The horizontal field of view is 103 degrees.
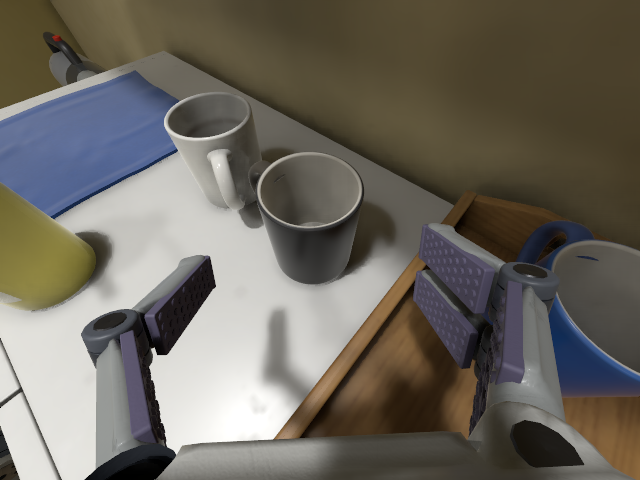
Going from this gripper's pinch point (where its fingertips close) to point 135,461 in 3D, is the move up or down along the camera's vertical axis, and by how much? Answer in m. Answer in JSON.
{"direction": "down", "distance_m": 0.023}

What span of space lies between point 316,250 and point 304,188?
0.075 meters

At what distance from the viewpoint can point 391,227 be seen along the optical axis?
0.286m

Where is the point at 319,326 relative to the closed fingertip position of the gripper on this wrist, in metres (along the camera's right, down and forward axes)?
(0.001, 0.060, 0.097)

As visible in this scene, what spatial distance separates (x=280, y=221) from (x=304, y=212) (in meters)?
0.098

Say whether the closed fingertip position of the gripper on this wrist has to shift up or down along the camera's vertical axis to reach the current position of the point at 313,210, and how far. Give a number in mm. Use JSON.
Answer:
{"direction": "up", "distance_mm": 47}

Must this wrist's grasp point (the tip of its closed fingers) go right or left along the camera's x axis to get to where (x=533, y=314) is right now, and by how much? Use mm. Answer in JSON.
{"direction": "right", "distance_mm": 54}

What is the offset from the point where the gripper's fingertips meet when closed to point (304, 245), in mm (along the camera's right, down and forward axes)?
(-9, -13, 53)

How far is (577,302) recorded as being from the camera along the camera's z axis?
0.615 ft

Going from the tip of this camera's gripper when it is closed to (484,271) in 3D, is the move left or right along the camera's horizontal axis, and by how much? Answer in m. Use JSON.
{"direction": "right", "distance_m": 0.056}

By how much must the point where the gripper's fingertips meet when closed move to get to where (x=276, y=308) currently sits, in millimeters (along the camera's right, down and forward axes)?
(-38, 46, 106)

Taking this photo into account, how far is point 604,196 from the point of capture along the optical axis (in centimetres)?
21.4

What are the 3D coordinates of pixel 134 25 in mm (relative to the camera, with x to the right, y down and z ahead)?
(-420, -486, 582)

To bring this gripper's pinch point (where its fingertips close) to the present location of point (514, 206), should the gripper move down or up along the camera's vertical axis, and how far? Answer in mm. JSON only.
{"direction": "up", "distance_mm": 46}

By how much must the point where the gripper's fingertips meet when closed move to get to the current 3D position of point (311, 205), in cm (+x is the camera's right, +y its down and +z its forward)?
(-0.7, -5.1, 12.9)

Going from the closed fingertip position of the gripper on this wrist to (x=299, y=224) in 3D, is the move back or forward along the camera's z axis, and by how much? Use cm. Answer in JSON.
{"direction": "forward", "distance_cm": 14.9}

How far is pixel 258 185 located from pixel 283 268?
8.4 centimetres

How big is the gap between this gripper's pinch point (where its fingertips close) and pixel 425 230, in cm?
5.7

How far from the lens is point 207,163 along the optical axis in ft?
0.789

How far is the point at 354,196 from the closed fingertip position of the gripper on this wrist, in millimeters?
97
